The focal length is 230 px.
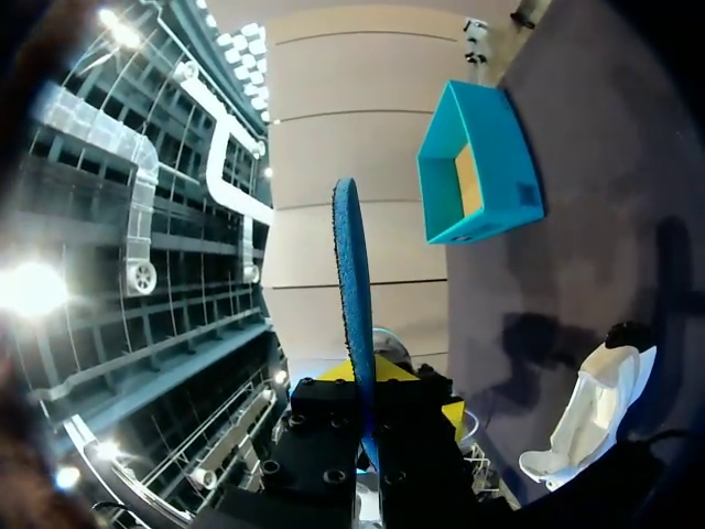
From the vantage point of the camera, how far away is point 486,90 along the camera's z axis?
33.0 centimetres

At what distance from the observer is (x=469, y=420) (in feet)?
2.024

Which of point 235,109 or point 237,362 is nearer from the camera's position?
point 235,109

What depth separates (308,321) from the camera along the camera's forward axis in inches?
69.16

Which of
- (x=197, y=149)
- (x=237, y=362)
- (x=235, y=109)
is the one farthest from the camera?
(x=237, y=362)

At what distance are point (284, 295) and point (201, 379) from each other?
416.1 cm

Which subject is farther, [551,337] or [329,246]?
[329,246]

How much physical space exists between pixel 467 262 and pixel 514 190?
1.327 ft

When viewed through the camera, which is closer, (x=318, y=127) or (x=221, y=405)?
(x=318, y=127)

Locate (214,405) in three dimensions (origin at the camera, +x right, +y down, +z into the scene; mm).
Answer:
(-3541, 3081, 3809)

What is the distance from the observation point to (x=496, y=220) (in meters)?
0.370

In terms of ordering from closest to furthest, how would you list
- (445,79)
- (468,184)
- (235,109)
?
(468,184) → (445,79) → (235,109)

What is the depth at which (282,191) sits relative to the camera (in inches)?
71.83

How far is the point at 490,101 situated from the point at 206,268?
232.40 inches

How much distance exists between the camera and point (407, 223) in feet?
5.934

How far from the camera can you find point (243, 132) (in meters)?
4.394

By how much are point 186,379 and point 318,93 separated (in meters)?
5.136

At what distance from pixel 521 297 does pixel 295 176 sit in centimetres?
186.2

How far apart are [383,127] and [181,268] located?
4.691m

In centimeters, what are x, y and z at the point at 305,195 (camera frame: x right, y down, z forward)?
(-53.0, -64.3, 185.3)

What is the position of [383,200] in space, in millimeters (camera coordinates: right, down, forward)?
(134, -599, 1890)

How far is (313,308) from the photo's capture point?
1.700 m

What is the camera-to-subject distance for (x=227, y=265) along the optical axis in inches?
212.53
